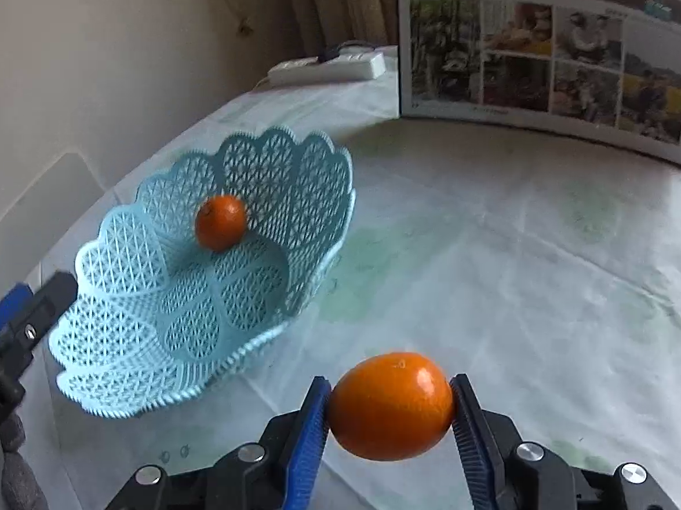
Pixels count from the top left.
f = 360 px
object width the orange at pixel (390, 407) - 1.5 inches
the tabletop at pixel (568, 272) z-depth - 7.4 inches
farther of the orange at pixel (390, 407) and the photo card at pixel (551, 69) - the photo card
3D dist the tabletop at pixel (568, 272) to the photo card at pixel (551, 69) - 7.9 inches
